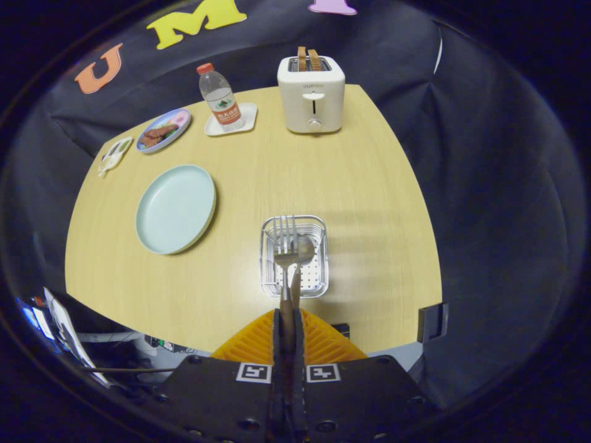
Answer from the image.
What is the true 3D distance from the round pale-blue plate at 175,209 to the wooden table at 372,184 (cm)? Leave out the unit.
40.3
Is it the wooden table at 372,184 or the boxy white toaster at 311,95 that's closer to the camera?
boxy white toaster
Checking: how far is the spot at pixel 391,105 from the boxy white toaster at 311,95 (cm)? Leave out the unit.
63.3
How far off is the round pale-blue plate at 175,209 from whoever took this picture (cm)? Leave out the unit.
36.3
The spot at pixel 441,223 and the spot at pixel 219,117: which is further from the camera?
spot at pixel 441,223
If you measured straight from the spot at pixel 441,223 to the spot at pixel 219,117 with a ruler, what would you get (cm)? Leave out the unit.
93.1
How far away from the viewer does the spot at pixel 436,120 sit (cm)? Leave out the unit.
53.7
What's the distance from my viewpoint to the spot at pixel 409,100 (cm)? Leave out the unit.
58.5
